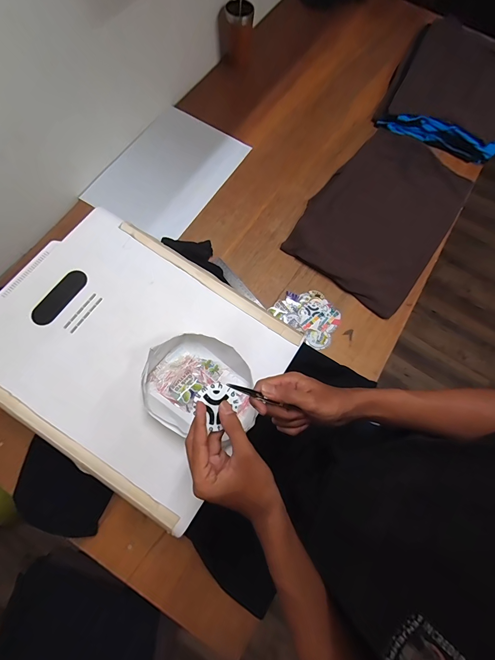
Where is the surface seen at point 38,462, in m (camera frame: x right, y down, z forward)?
(-0.435, 0.276, 0.672)

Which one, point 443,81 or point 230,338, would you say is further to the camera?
point 443,81

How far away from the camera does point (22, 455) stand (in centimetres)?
68.0

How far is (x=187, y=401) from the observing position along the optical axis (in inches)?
21.54

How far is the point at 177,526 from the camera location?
505 mm

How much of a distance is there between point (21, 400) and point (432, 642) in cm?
60.9

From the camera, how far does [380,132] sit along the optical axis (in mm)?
995

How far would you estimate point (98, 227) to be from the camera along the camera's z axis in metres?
0.64

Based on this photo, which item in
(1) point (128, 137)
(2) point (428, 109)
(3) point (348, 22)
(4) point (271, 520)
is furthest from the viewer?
(2) point (428, 109)

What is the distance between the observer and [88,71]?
0.85 m

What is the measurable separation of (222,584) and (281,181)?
0.97 meters

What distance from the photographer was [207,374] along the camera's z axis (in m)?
0.57

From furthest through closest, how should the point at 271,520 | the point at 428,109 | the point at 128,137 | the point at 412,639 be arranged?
1. the point at 428,109
2. the point at 128,137
3. the point at 271,520
4. the point at 412,639

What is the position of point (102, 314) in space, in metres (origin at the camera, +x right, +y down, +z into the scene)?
(-0.269, -0.029, 0.597)

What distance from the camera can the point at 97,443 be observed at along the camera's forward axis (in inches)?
20.87

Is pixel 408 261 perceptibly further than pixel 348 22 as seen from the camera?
No

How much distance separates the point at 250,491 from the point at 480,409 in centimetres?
31.0

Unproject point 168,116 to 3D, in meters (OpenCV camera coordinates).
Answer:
(-0.233, -0.634, 0.959)

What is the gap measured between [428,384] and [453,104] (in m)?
1.19

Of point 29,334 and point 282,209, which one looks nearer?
point 29,334

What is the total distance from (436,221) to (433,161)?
19.8 cm

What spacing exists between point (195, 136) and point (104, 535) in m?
1.04

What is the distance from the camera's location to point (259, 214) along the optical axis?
883mm
